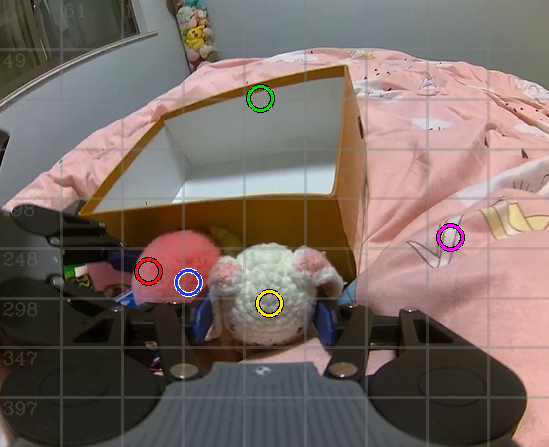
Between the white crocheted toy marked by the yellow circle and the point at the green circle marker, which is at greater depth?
point at the green circle marker

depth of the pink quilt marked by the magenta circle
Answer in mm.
128

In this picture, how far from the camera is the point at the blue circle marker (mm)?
150

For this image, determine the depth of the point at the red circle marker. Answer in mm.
152

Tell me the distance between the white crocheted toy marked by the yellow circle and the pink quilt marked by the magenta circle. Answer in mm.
105

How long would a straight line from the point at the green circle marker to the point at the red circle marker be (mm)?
273

